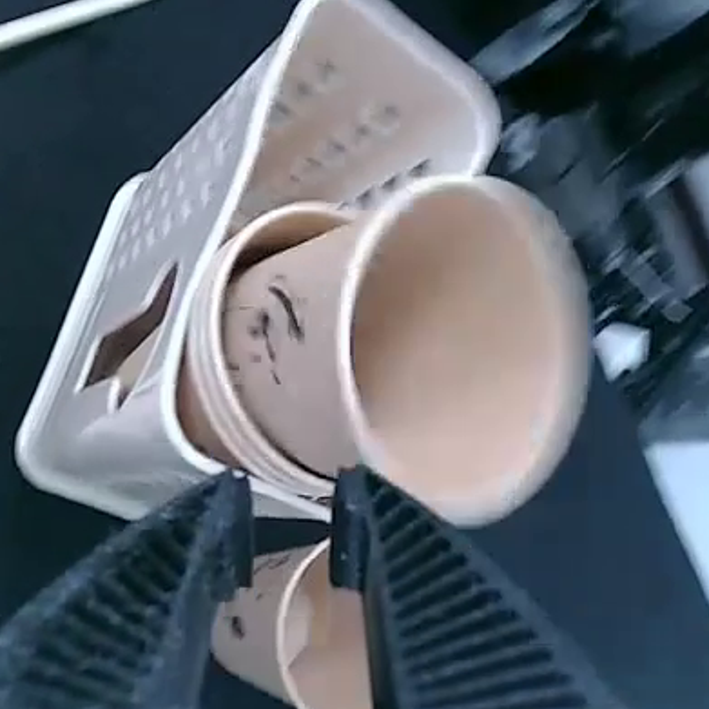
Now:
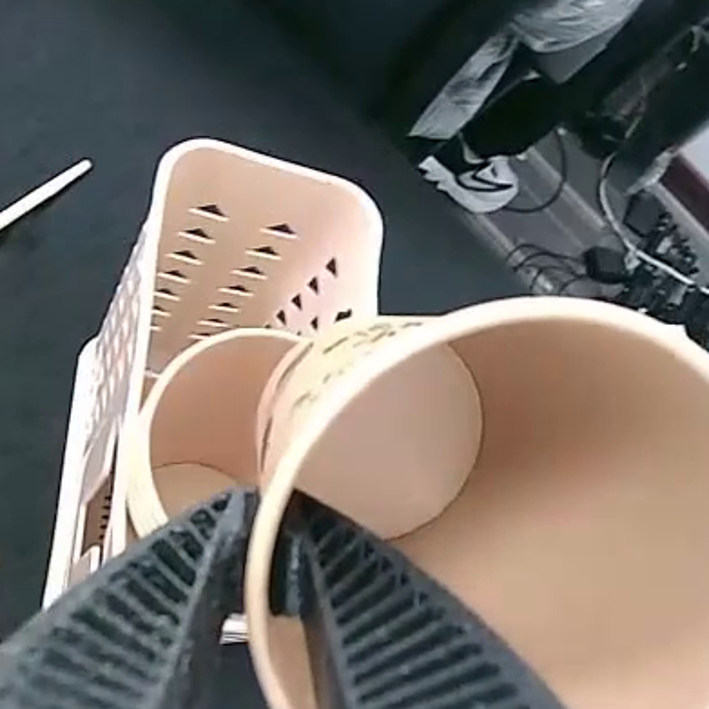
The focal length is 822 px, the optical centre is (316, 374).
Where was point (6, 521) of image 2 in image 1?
[16, 327]
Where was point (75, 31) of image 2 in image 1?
out of view
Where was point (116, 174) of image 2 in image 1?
[205, 4]
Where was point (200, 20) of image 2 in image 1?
out of view
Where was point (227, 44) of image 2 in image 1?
out of view
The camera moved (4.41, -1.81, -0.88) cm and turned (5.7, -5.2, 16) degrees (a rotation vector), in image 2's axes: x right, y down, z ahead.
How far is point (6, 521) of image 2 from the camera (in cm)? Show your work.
In image 1: (16, 327)
Lens distortion: small
Without the rotation = (16, 327) rotated by (-5.7, 5.2, -16) degrees = (106, 480)
Shift in x = 106 - 6 = 100 px
Pixels from centre = 106 - 316 = -210 px
Depth = (focal length * move right - pixels from centre * move ahead) / shift = (822 * 4.41 - (-210) * (-0.88)) / 100 = (3625.02 - 184.8) / 100 = 3440.22 / 100 = 34.4 cm
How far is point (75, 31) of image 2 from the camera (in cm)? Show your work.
In image 1: out of view, so can't triangulate
Depth ≈ 44.1 cm
